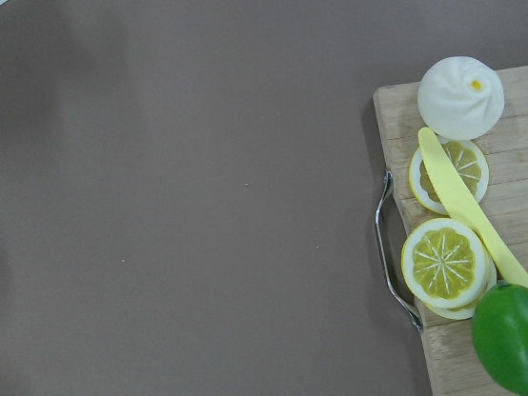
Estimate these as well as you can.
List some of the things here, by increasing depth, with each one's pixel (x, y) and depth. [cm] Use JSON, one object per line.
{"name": "white plastic object", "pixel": [459, 97], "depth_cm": 29.4}
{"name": "lemon slice", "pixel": [444, 264], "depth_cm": 29.8}
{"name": "lemon slice", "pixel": [467, 311], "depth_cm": 30.0}
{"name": "lemon slice", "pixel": [466, 157], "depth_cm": 32.2}

